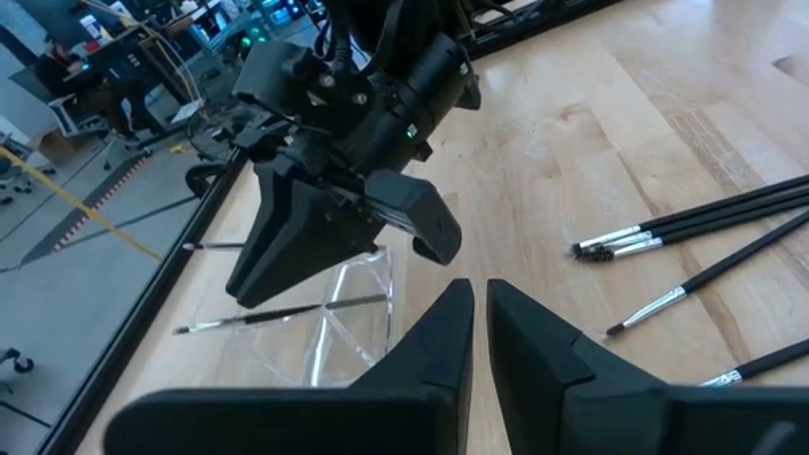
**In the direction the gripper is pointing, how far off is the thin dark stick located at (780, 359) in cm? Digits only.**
7.4

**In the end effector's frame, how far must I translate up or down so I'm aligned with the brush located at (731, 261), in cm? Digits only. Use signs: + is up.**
-5.3

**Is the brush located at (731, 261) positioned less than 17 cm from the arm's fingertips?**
No.

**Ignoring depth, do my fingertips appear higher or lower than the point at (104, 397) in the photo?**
Higher.

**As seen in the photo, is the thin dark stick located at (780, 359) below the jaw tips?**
Yes.

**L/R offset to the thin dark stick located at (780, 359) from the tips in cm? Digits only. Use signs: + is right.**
15.6

